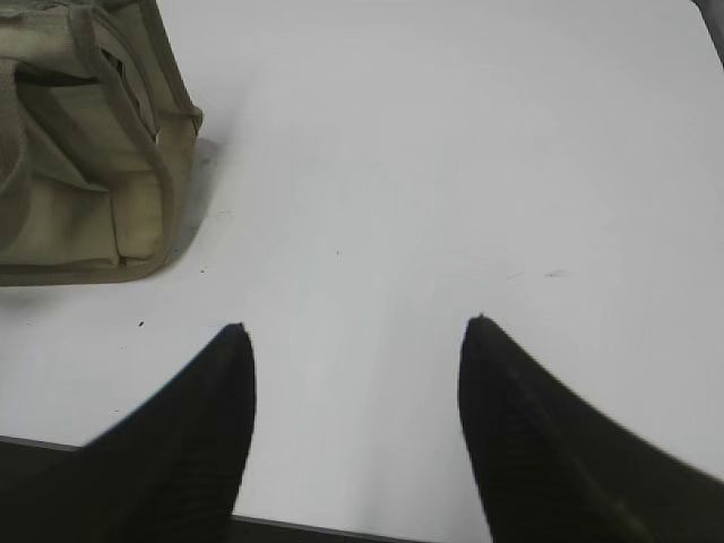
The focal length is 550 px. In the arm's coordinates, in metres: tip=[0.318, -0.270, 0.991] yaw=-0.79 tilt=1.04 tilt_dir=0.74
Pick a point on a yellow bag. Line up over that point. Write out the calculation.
Yellow bag: pixel (92, 158)
Going straight down, the gripper lands at: (326, 537)
Gap right in the image: about -0.154 m
Gap up in the image: about 0.207 m
Image right, in the arm's axes = (cos(yaw), sin(yaw)) = (cos(-0.79), sin(-0.79)) = (0.704, -0.710)
Image up, in the arm's axes = (-sin(yaw), cos(yaw)) = (0.710, 0.704)
Move = gap right * image right + gap up * image up = -0.154 * (0.704, -0.710) + 0.207 * (0.710, 0.704) = (0.039, 0.255) m
Goal = tip + move = (0.318, -0.270) + (0.039, 0.255) = (0.357, -0.015) m
Length of the move = sqrt(0.039^2 + 0.255^2) = 0.258 m
Lined up to begin with (within 0.02 m)? 0.258 >= 0.02, so no
